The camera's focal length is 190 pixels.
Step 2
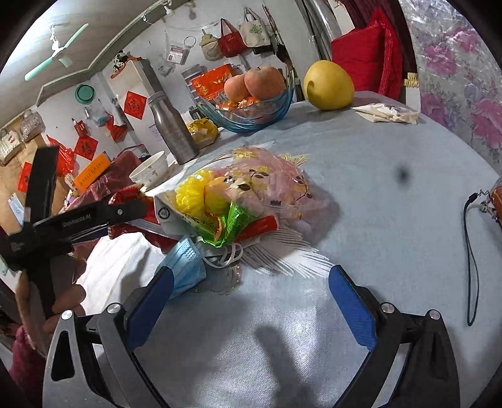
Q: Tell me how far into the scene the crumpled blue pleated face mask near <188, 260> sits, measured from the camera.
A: 15.2 cm
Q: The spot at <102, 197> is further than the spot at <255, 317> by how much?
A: 110.6 cm
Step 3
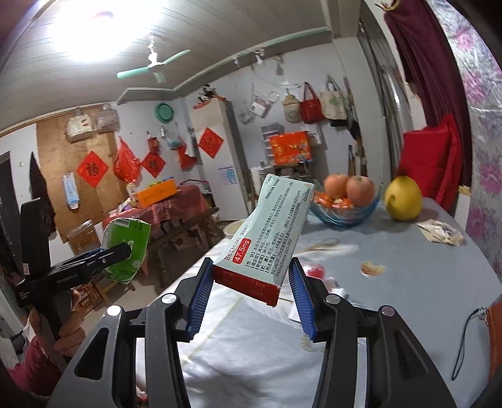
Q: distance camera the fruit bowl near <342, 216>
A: 50.0 cm
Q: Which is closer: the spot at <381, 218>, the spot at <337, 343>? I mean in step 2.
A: The spot at <337, 343>
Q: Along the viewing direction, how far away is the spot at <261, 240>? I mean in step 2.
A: 18.4 cm
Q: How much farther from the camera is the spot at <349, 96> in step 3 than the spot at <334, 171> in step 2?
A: 155.5 cm
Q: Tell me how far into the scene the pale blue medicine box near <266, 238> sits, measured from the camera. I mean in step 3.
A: 12.2 cm
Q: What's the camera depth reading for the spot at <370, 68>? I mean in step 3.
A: 140.5 cm
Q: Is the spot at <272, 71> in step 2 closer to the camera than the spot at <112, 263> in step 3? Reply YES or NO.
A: NO
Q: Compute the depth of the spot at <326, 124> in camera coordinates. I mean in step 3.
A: 207.7 cm
